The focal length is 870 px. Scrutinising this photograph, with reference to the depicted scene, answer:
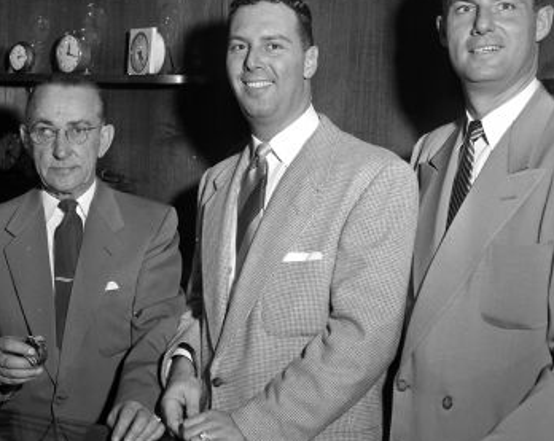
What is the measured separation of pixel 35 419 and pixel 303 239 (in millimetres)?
728

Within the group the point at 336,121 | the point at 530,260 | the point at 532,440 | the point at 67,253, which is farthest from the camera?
the point at 336,121

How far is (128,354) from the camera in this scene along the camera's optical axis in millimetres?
2418

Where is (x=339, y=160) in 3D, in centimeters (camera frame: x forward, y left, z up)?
(212, -15, 15)

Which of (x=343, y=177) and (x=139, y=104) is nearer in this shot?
(x=343, y=177)

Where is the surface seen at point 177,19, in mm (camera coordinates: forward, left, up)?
(3839, 443, 894)

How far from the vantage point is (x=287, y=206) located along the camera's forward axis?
2.10m

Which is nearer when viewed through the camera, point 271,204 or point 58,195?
point 271,204

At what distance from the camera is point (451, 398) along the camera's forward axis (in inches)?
79.0

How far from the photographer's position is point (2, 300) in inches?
97.3

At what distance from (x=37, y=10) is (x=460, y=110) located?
2040 mm

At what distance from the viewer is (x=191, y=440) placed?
5.20 ft

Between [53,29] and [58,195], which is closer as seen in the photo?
[58,195]

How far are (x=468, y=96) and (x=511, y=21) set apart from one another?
22 cm

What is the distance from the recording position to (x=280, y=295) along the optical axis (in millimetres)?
2013

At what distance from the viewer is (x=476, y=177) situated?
6.89ft

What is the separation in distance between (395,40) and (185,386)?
77.4 inches

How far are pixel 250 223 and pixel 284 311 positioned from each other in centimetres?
30

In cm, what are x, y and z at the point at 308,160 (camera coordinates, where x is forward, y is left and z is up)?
(216, -8, 15)

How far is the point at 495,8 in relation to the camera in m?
2.17

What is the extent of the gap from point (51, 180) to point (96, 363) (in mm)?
548

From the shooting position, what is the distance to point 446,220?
2145 millimetres

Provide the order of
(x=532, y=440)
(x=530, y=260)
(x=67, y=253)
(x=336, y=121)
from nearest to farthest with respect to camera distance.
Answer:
1. (x=532, y=440)
2. (x=530, y=260)
3. (x=67, y=253)
4. (x=336, y=121)
